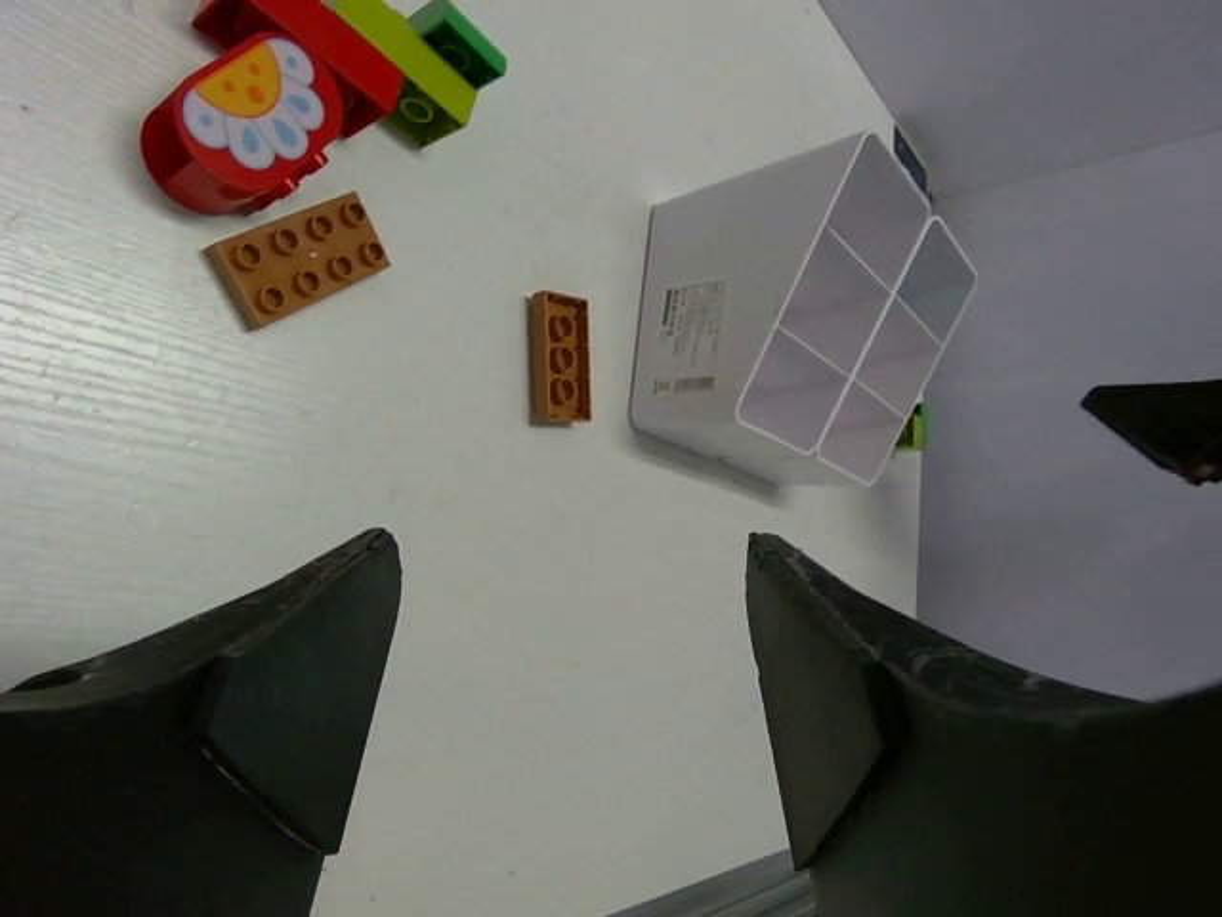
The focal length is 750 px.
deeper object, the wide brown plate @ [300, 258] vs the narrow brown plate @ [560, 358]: The narrow brown plate.
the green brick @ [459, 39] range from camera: 29.3 centimetres.
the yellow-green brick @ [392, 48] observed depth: 28.0 centimetres.
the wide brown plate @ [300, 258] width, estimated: 3.0 centimetres.
